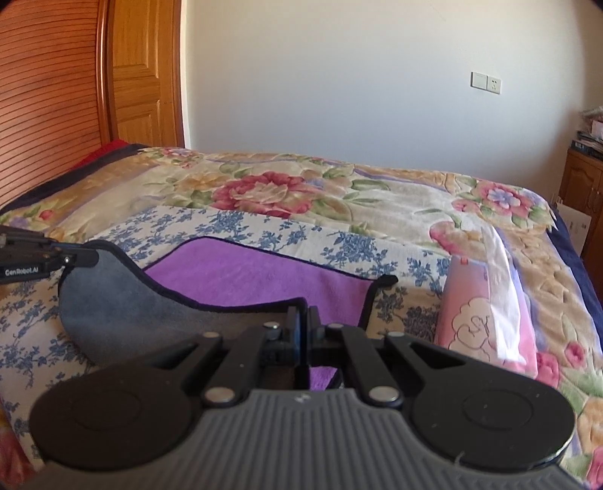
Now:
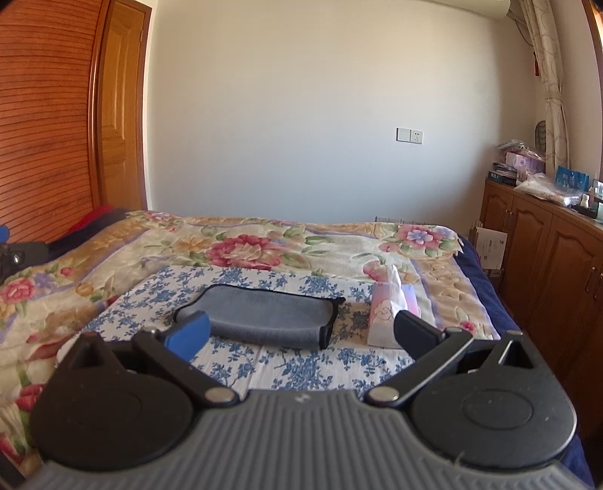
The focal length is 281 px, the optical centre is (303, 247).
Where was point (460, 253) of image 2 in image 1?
[554, 229]
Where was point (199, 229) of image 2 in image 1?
[218, 165]
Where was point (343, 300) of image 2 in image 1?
[393, 280]
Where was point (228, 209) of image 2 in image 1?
[273, 151]
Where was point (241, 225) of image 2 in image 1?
[271, 161]
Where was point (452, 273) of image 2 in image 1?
[550, 257]
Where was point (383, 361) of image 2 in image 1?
hidden
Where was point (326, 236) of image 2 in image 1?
[380, 181]
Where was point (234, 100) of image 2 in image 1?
[281, 32]
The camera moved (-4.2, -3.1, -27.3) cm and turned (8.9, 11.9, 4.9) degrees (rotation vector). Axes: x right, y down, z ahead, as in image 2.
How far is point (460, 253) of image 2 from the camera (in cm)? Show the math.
Match in image 1: (554, 229)
Lens distortion: too large to triangulate
Depth ≈ 89.7 cm
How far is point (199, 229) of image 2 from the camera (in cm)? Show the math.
Match in image 1: (218, 165)
Lens distortion: small
With the camera's turn undone = (218, 165) rotated by (-8.9, -11.9, -4.9) degrees = (148, 216)
Parallax in x = 148 − 199 = -51 px
Pixels from centre = 148 − 303 = -155 px
Depth = (focal length × move right − pixels from centre × move ahead) / parallax = (281 × (-4.2) − (-155) × (-27.3)) / (-51) = (-1180.2 − 4231.5) / (-51) = -5411.7 / (-51) = 106.1 cm
